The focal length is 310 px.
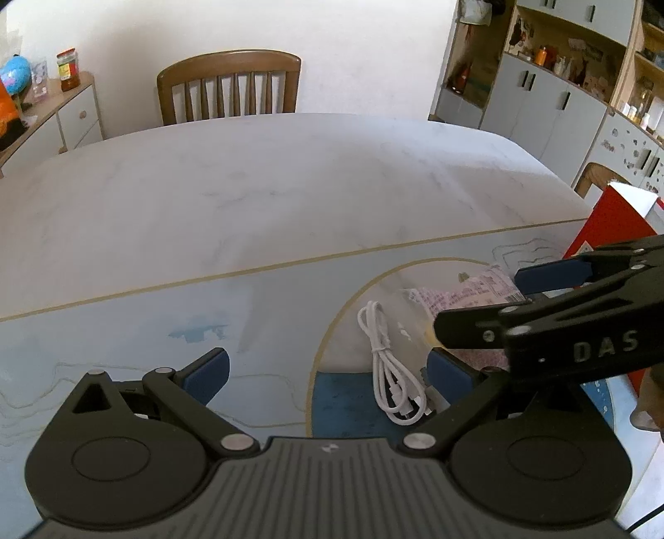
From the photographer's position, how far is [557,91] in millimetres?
1389

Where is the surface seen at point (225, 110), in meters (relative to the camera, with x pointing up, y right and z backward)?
(0.560, -0.349, -0.897)

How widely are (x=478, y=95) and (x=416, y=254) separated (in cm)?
272.6

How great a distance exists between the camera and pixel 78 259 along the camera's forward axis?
7.73 inches

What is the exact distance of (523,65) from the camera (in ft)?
5.139

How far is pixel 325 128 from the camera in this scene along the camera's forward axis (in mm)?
394

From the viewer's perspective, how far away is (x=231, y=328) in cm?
18.0

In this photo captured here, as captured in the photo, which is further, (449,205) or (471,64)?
(471,64)

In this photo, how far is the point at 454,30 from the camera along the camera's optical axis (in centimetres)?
202.2

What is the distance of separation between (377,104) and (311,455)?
1.265 metres

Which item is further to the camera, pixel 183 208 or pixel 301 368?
pixel 183 208

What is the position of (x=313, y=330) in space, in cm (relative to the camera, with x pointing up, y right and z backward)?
(-3.3, -0.9, -18.7)

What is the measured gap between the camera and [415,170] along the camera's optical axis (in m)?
0.343

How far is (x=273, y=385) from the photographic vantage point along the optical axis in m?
0.160

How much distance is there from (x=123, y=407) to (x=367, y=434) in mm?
122

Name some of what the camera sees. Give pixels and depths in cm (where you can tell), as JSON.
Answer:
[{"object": "white marble table", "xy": [248, 186], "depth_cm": 28.0}, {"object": "wooden chair", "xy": [230, 63], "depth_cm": 74.4}, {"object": "coiled white cable", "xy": [385, 364]}]

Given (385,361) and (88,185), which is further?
(88,185)

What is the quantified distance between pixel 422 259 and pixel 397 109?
1.128 metres
